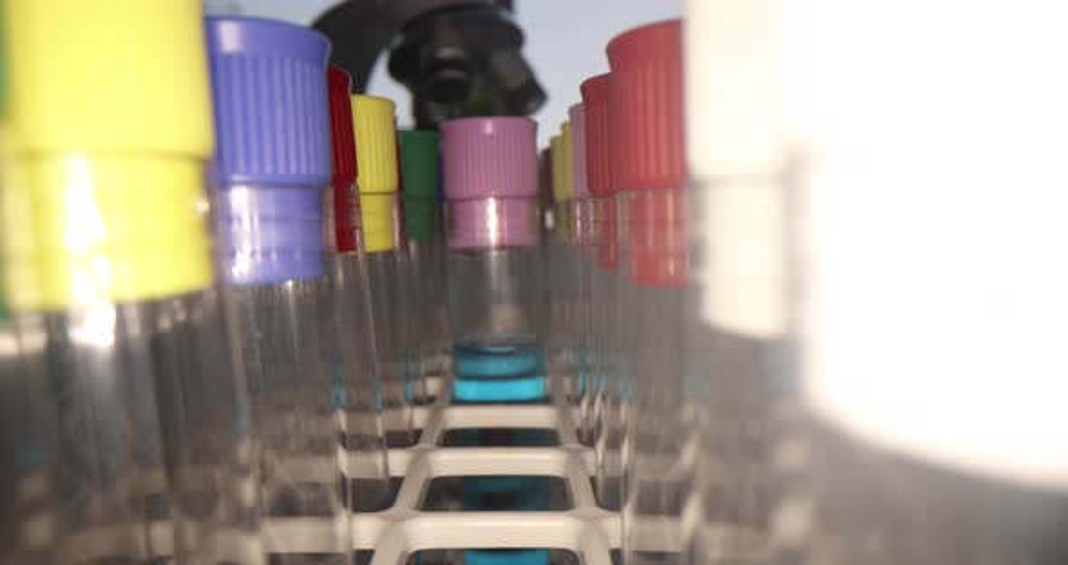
[request] Let me know the depth of the purple cap seen at <270, 147>. Answer in inches. Number only.
[reply] 2.8
[request] Which is the more faraway one, the test tube seen at <355, 314> or the magenta cap seen at <491, 181>?
[reply] magenta cap
[request] So how far away from us is the pink cap seen at <647, 107> in this picture (inches)? Number only.
[reply] 2.6
[request] how far between the test tube seen at <355, 314> and the purple cap seen at <270, 147>
Answer in inches. Number only.
[reply] 1.2
